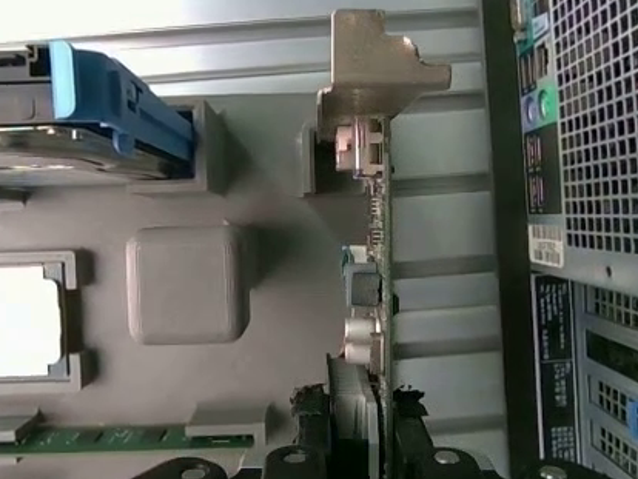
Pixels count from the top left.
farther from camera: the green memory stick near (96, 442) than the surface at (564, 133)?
Yes.
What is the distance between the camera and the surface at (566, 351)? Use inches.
11.0 inches.
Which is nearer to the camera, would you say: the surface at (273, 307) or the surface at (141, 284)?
The surface at (141, 284).
